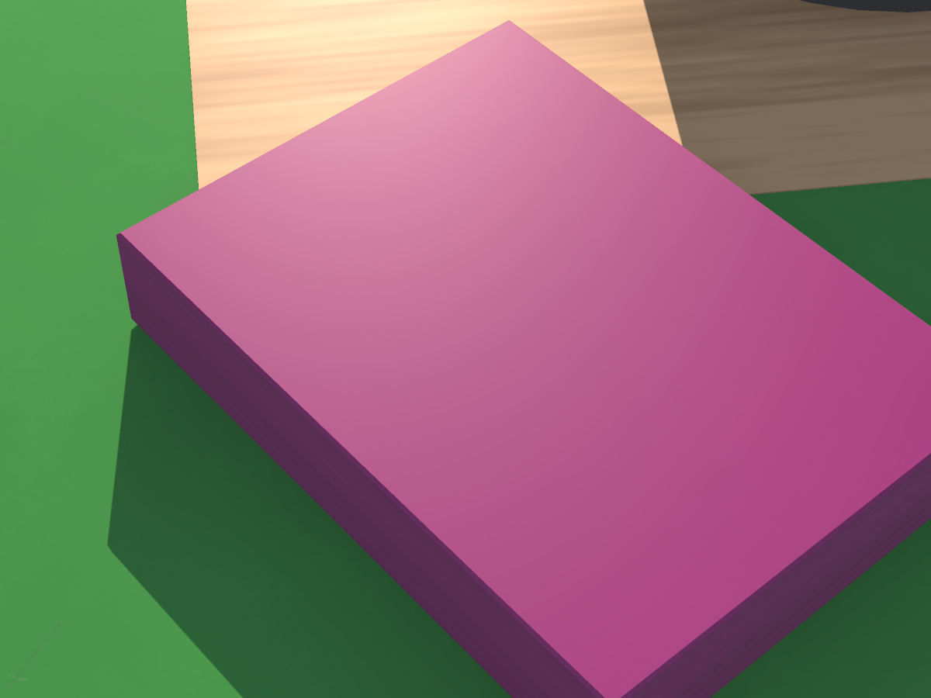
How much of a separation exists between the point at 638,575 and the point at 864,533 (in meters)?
0.055

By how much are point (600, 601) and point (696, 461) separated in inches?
1.64

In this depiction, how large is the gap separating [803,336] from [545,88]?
0.101 meters

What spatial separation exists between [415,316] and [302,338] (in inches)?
1.03

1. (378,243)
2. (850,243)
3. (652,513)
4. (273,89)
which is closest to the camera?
(652,513)

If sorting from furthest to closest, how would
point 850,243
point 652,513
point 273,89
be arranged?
point 273,89 > point 850,243 > point 652,513

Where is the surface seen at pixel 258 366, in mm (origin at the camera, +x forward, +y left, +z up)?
(411, 46, -4)

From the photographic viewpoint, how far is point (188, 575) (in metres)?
0.412

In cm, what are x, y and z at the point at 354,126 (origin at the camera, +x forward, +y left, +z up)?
(46.3, 2.8, 5.5)

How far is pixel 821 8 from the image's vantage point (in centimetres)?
54.5

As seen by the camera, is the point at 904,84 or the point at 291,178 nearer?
the point at 291,178

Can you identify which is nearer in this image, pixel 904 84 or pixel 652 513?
pixel 652 513

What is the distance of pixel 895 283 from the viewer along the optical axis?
0.473m

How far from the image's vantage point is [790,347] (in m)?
0.416

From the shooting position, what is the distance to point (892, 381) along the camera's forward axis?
1.345 feet

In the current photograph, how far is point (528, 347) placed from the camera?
41.5 cm

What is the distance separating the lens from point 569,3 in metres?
0.546

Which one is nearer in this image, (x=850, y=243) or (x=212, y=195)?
(x=212, y=195)

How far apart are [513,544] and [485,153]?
4.61 inches

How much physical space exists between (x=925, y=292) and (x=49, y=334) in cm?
21.9

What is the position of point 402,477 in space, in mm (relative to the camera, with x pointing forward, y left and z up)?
(391, 13, -27)

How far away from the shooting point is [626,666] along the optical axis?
361 millimetres

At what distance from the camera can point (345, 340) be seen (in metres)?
0.416
